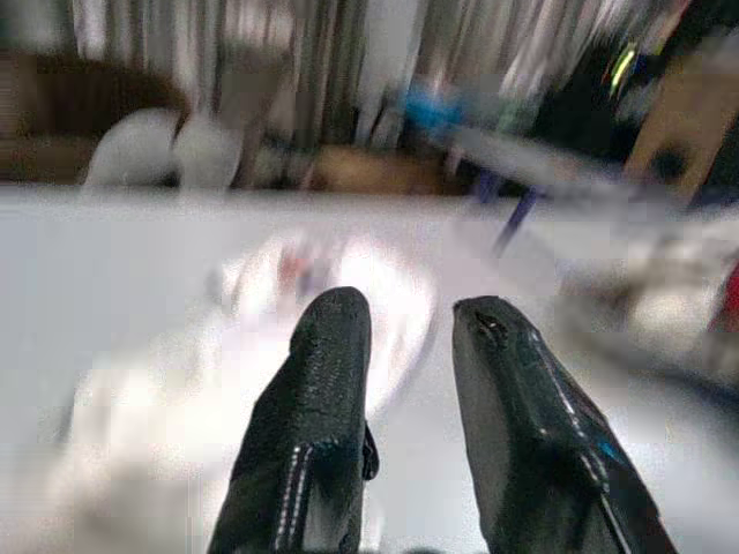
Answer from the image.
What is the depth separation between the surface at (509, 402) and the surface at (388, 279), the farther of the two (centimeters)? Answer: 40.2
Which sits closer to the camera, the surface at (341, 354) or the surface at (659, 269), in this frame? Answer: surface at (341, 354)
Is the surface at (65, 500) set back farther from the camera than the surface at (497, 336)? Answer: yes
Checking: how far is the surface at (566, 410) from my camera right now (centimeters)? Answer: 6.3
